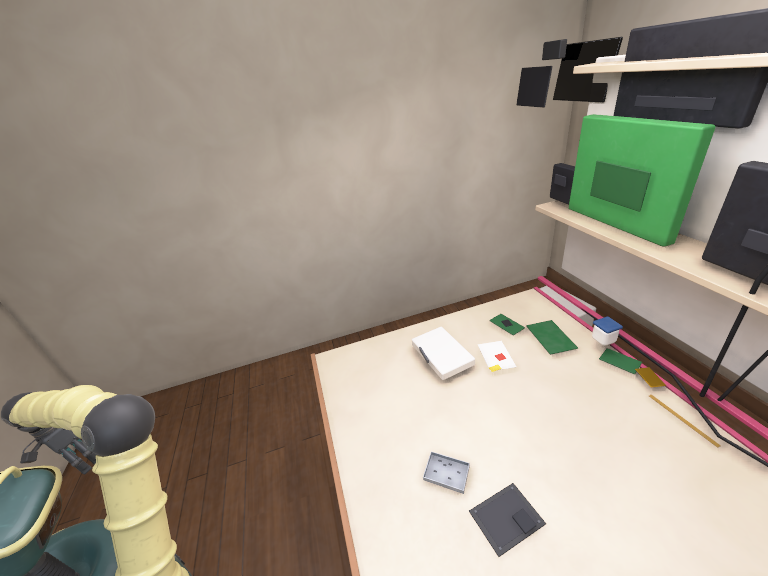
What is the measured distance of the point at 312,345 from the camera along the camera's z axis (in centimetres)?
308.4

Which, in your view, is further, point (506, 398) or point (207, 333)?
point (207, 333)

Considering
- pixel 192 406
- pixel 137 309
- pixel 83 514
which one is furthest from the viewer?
pixel 192 406

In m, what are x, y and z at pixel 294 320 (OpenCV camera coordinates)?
(-0.750, 0.272, 2.909)

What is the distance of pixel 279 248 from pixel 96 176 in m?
1.12

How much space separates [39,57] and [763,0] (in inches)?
135.91

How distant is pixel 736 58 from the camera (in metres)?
1.04

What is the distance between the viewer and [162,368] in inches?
108.76

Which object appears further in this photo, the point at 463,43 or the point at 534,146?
the point at 534,146

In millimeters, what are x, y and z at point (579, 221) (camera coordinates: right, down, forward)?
(937, -319, 1664)

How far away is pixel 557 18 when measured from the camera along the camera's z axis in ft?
7.77

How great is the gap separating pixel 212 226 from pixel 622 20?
9.704 ft

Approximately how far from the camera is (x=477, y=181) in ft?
9.15

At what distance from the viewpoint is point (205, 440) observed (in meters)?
2.38

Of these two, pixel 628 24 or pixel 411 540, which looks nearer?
pixel 411 540

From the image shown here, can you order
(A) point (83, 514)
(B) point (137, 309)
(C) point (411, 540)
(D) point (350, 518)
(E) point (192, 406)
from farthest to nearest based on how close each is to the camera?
(E) point (192, 406) > (B) point (137, 309) > (A) point (83, 514) > (D) point (350, 518) > (C) point (411, 540)

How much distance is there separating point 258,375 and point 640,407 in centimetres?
253.8

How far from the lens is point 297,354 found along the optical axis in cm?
300.9

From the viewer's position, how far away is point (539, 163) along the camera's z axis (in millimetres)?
2877

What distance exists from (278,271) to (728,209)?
96.97 inches

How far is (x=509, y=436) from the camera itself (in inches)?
50.86

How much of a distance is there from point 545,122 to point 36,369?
4056 millimetres

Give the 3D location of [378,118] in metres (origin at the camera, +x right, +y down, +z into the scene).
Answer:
(-0.037, -1.142, 2.339)
